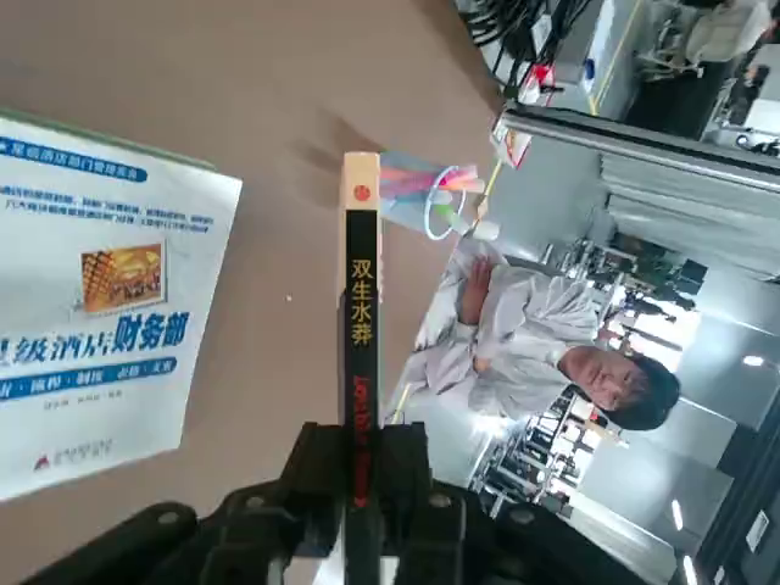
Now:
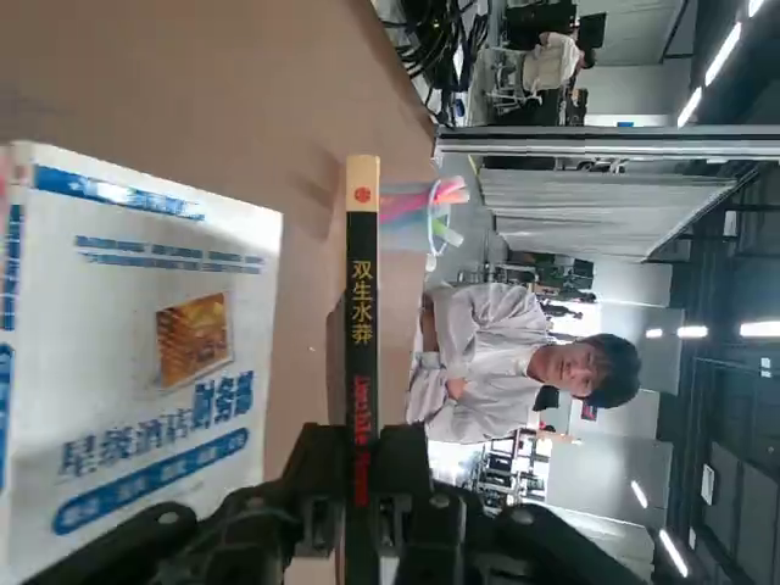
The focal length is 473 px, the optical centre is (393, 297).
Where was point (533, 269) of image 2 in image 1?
[634, 259]
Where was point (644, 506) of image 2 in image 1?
[678, 528]
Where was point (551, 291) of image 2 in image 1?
[644, 287]
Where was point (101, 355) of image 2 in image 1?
[22, 280]
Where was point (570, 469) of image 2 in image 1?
[611, 469]
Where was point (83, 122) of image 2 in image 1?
[52, 80]
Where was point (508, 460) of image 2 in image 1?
[550, 438]
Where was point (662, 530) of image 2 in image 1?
[687, 557]
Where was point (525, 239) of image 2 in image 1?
[637, 224]
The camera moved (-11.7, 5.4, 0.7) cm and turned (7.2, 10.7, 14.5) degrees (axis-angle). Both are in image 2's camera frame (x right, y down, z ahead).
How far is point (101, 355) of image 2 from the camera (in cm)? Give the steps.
In image 1: (22, 280)
Lens distortion: small
With the camera's turn undone = (22, 280) rotated by (-7.2, -10.7, -14.5) degrees = (-138, 468)
Parallax in x = -138 - 101 = -239 px
Pixels from centre = -138 - 393 = -531 px
Depth = (focal length * move right - pixels from centre * move ahead) / parallax = (473 * (-11.7) - (-531) * 0.7) / (-239) = (-5534.1 - (-371.7)) / (-239) = -5162.4 / (-239) = 21.6 cm
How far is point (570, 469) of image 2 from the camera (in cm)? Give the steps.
In image 1: (611, 469)
Lens distortion: small
With the camera's turn undone = (611, 469) rotated by (-7.2, -10.7, -14.5) degrees = (561, 475)
Parallax in x = 561 - 570 = -9 px, too small to triangulate
Depth by eye ~ 625.3 cm
